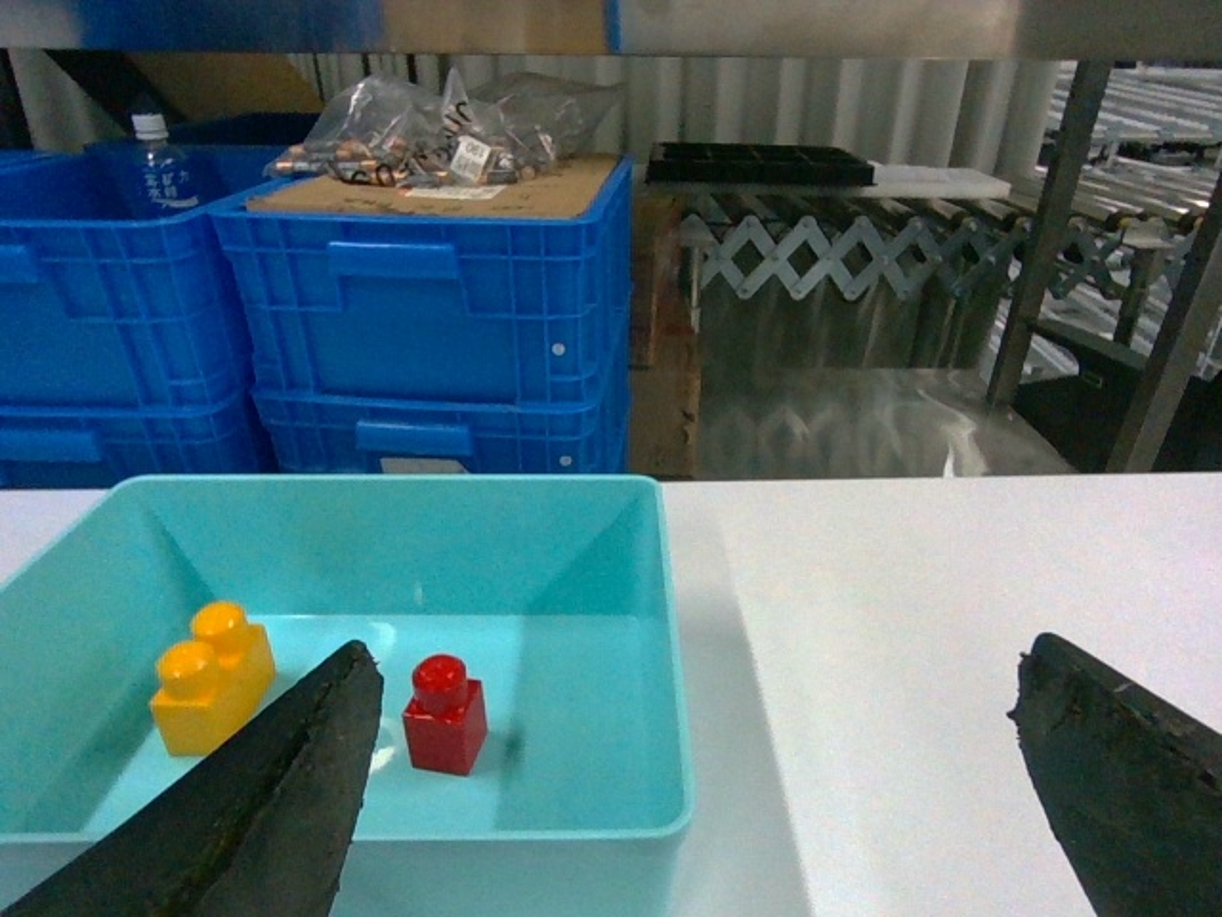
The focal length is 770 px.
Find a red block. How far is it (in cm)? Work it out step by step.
Pixel: (443, 717)
Opposite edges: (444, 656), (444, 770)
Size in pixels = 770 − 656 = 114 px
Physical size ≈ 5.9 cm
Distance from the camera = focal length × physical size / size in pixels = 770 × 5.9 / 114 = 39.9 cm
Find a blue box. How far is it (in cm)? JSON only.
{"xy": [531, 577], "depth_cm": 47.7}
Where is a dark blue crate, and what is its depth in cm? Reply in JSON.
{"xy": [503, 310], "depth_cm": 63.3}
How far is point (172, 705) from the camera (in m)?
0.370
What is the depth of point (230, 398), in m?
0.675
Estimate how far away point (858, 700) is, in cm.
43.7
